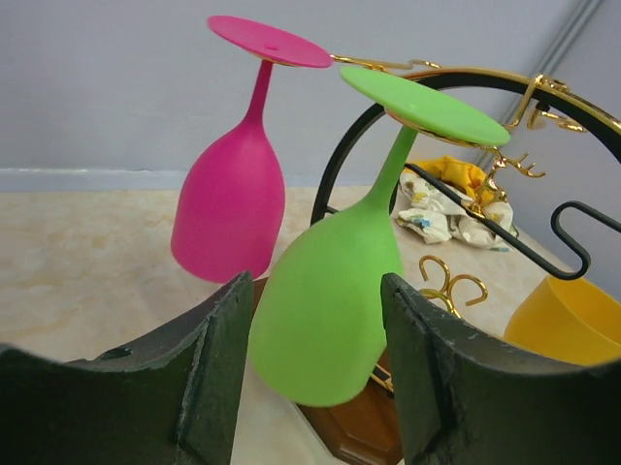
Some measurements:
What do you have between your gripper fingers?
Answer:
A green wine glass
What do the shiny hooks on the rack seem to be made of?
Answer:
Gold-coloured metal
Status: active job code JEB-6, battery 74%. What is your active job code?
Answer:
My active job code is JEB-6.
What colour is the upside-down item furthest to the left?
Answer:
Bright pink
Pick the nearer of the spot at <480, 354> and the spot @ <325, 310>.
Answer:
the spot at <480, 354>
